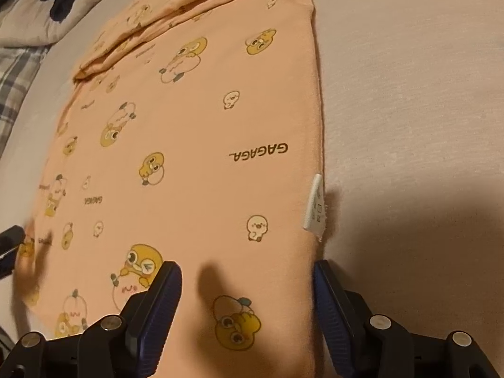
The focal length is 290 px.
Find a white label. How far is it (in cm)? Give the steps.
Position in the image: (315, 207)
Edges: (313, 233), (319, 173)
Size in pixels = √((319 − 313)² + (233 − 173)²) = 60 px
Actual size ≈ 2.4 cm
Distance = focal length × actual size / size in pixels = 290 × 2.4 / 60 = 11.6 cm
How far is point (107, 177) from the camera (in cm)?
21.2
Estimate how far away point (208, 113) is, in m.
0.172
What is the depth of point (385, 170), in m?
0.111
